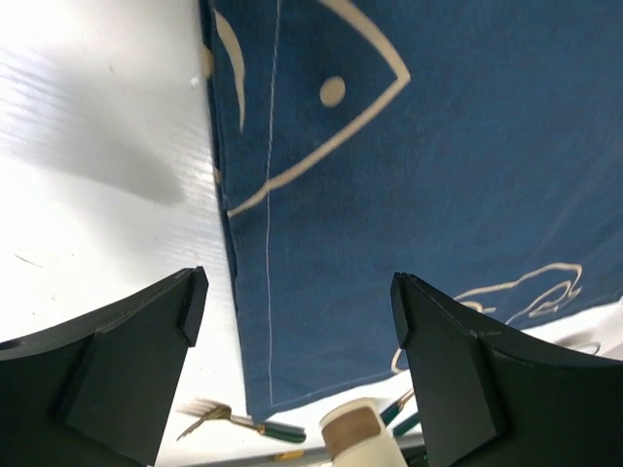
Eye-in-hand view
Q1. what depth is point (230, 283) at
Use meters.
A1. 0.202

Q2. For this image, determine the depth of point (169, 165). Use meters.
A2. 0.143

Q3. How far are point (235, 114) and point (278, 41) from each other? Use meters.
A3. 0.029

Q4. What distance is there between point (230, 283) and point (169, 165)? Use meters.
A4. 0.079

